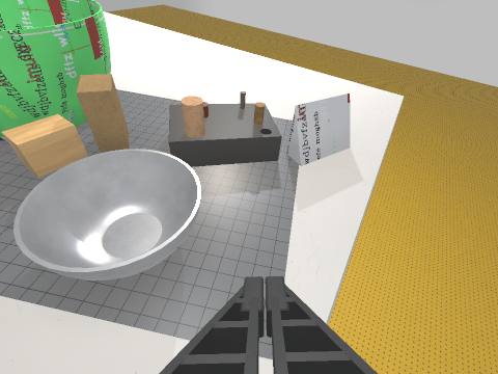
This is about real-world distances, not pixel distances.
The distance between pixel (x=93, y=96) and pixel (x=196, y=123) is 11 cm.
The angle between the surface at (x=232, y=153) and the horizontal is 90°.
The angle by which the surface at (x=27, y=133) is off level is 0°.
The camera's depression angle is 43°.
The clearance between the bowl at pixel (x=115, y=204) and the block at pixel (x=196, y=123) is 4 cm.
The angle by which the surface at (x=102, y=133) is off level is 90°.
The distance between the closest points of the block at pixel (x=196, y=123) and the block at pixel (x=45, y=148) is 10 cm.
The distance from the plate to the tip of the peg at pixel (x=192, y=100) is 4 cm.
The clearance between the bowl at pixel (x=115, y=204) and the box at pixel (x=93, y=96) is 8 cm.
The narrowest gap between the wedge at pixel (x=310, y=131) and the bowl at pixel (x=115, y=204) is 15 cm.
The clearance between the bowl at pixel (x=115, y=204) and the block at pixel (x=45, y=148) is 8 cm.
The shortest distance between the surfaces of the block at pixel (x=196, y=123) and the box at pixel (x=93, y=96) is 6 cm.
